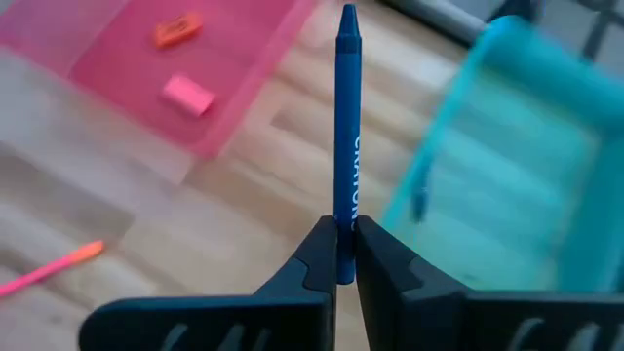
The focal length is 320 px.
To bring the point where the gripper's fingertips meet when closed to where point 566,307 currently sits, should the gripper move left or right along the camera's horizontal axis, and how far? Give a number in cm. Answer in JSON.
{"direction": "right", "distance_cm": 1.7}

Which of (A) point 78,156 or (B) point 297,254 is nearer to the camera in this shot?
(B) point 297,254

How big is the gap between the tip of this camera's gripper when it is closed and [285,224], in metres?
0.20

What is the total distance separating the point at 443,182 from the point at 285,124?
0.563 ft

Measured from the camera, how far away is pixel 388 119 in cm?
33.3

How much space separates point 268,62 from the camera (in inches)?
13.03

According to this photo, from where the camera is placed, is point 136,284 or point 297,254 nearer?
point 297,254

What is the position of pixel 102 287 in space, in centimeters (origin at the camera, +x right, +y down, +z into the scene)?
(-18.8, 9.7, 27.3)

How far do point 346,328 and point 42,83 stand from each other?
0.37 metres

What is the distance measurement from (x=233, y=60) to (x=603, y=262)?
400mm

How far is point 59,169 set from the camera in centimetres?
28.9

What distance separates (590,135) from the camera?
1.144ft

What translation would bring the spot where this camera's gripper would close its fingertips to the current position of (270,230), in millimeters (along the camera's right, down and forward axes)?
(-56, 33, 189)

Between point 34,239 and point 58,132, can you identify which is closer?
point 34,239

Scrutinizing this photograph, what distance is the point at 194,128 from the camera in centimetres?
31.0

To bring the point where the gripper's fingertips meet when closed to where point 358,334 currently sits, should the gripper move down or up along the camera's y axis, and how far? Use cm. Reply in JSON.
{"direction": "down", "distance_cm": 12.6}

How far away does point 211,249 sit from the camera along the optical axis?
0.29 metres

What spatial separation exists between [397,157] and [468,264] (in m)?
0.13

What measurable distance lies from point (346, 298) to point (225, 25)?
0.30 meters

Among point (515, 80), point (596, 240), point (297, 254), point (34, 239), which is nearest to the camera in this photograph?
point (297, 254)

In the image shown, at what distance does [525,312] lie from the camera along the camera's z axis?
0.115 feet

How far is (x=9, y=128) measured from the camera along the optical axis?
292 millimetres

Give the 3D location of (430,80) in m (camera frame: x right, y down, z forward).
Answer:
(0.123, -0.105, 0.346)

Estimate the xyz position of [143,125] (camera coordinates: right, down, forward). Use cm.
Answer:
(-17.0, -5.0, 30.5)

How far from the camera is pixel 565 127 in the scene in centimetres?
35.1

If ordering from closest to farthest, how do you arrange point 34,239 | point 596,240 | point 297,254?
point 297,254 → point 34,239 → point 596,240

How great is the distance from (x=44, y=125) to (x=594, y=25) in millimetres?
619
